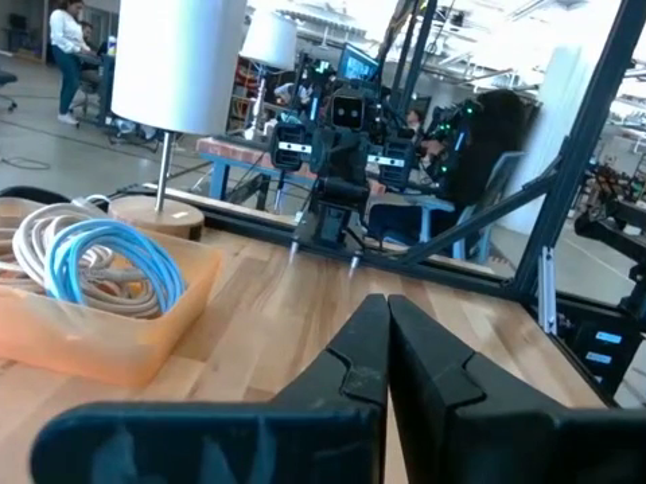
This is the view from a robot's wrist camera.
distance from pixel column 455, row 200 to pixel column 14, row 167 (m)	3.5
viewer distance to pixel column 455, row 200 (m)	2.2
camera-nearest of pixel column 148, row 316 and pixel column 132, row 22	pixel column 148, row 316
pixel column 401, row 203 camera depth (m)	2.3
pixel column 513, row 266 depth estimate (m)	0.8
